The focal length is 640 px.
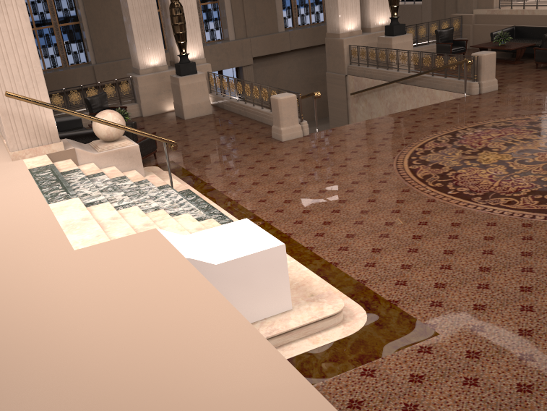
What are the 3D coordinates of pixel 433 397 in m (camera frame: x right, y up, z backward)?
(1.19, -1.43, -4.68)

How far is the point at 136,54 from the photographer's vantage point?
1586 cm

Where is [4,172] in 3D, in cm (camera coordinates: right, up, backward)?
(-359, 44, -847)

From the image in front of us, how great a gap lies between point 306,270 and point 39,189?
3329mm

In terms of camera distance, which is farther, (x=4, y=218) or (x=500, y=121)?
(x=500, y=121)

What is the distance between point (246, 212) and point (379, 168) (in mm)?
2444

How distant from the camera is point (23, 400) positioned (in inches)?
140

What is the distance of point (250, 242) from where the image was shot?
575 cm

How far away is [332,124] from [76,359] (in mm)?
16217

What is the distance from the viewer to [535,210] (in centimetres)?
779

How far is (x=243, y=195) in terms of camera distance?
953 centimetres

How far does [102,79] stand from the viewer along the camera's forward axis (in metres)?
21.8

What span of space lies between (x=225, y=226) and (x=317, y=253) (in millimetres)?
1534

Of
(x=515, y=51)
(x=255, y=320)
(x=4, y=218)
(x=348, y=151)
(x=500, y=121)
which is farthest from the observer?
(x=515, y=51)

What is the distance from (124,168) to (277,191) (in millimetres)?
2371

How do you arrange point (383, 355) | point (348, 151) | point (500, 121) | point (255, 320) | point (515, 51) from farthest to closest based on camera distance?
point (515, 51) → point (500, 121) → point (348, 151) → point (255, 320) → point (383, 355)

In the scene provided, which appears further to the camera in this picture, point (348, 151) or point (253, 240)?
point (348, 151)

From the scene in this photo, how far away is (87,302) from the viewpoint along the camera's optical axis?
15.2 feet

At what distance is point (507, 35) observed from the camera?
17033 mm

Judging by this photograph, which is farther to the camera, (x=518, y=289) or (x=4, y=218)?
(x=4, y=218)

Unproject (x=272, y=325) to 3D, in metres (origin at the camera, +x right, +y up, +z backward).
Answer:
(-0.01, -1.07, -5.62)

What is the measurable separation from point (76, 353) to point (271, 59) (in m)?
22.2

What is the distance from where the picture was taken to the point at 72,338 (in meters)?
4.15
